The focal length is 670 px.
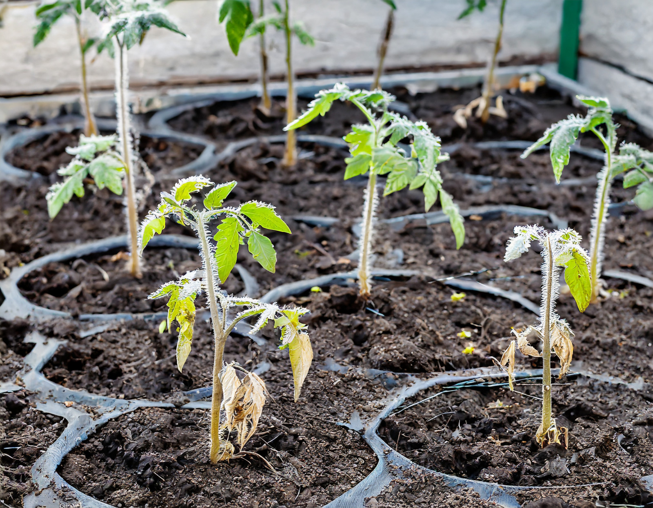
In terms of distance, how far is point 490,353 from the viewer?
84.0 inches

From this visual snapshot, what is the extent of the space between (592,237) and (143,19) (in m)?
1.67

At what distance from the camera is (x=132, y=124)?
4.03 m

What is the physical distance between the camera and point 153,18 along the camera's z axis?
2.05 metres

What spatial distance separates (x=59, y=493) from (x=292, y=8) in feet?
12.9

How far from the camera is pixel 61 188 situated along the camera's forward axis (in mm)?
2225

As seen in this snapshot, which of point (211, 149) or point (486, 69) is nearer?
point (211, 149)

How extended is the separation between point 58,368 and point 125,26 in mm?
1061

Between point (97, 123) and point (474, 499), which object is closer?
point (474, 499)

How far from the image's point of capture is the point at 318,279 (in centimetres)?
248

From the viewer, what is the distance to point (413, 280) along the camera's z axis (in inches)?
99.0

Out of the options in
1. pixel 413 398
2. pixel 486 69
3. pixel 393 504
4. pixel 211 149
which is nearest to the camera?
pixel 393 504

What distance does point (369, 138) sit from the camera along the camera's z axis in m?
1.99

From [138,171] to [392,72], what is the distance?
91.9 inches

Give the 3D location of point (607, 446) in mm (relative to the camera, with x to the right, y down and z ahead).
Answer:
(722, 492, 1717)

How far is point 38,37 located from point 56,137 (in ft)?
2.80

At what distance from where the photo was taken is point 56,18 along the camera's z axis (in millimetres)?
2912

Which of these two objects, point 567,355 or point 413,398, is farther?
point 413,398

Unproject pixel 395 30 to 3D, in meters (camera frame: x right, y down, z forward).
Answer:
(0.51, -1.65, 4.93)

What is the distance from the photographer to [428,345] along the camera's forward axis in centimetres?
216

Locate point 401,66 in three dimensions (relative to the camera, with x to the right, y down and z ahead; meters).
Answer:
(0.57, -1.41, 5.04)

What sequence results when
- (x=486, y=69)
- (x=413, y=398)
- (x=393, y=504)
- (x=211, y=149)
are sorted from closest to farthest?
(x=393, y=504) → (x=413, y=398) → (x=211, y=149) → (x=486, y=69)

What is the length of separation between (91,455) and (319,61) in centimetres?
378
